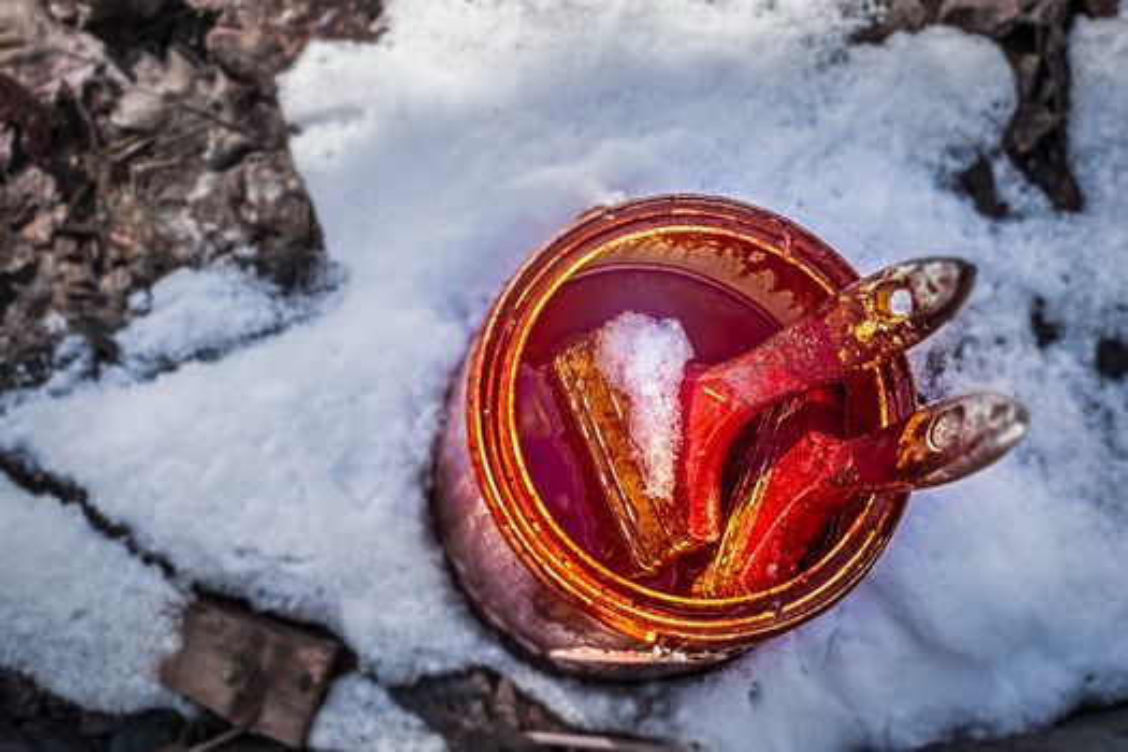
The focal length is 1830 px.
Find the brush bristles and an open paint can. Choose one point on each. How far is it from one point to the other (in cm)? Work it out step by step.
Brush bristles: pixel (619, 460), depth ~ 67.8 cm
Open paint can: pixel (546, 480), depth ~ 71.0 cm
Difference in the image plane ~ 2.9 cm
Depth difference = 71.0 - 67.8 = 3.2 cm
Distance = sqrt(difference in the image plane**2 + depth difference**2) = sqrt(2.9**2 + 3.2**2) = 4.3 cm
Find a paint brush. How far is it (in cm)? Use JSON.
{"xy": [742, 396], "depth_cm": 64.6}
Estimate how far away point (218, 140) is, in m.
0.802
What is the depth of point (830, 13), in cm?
82.7
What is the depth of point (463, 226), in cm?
80.4
